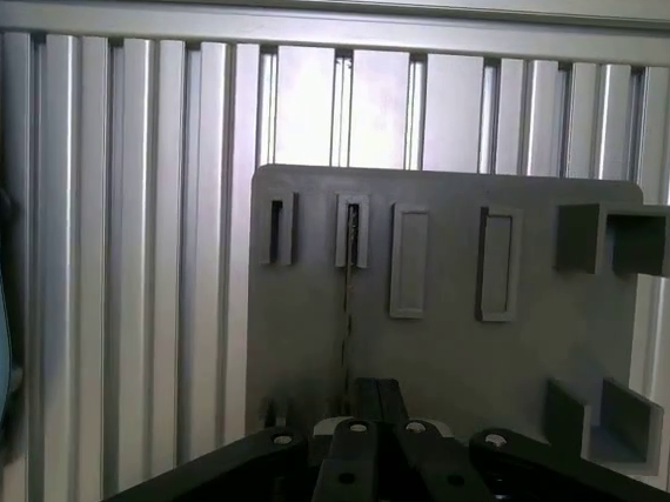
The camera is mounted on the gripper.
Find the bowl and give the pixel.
The camera can't see the bowl from here.

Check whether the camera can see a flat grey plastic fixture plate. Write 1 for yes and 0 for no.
1

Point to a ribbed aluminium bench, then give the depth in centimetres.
(143, 199), 24.6 centimeters

